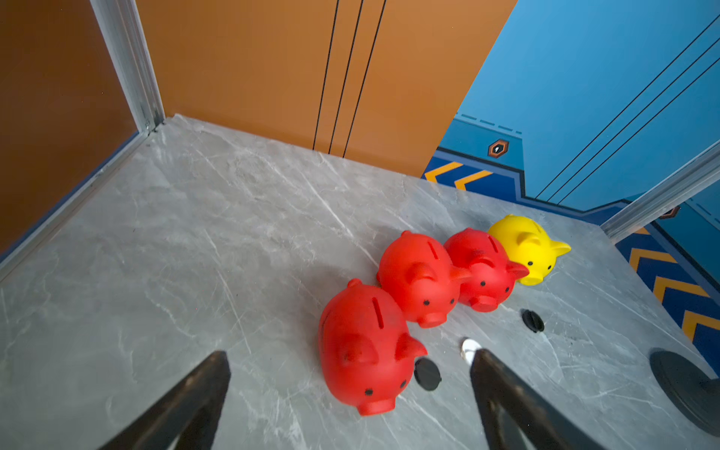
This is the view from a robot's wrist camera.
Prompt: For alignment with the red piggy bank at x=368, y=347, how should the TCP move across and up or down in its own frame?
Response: The in-plane displacement from the gripper axis to the red piggy bank at x=368, y=347 amounts to 15 millimeters right and 112 millimeters down.

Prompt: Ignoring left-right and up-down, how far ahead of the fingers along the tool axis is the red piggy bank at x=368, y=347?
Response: The remaining forward travel before the fingers are even with the red piggy bank at x=368, y=347 is 94 millimeters.

